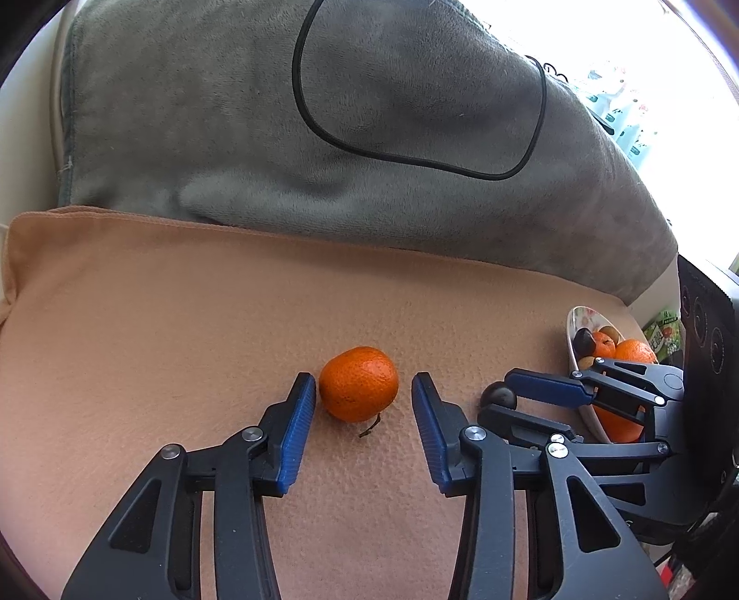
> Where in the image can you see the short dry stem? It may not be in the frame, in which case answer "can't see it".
[371, 428]
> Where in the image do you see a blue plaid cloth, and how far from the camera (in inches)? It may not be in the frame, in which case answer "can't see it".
can't see it
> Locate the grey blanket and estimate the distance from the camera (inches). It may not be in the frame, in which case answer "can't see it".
[262, 169], 6 inches
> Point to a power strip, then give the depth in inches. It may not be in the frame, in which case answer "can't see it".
can't see it
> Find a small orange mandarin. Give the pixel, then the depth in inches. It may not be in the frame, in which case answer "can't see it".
[358, 383], 4 inches
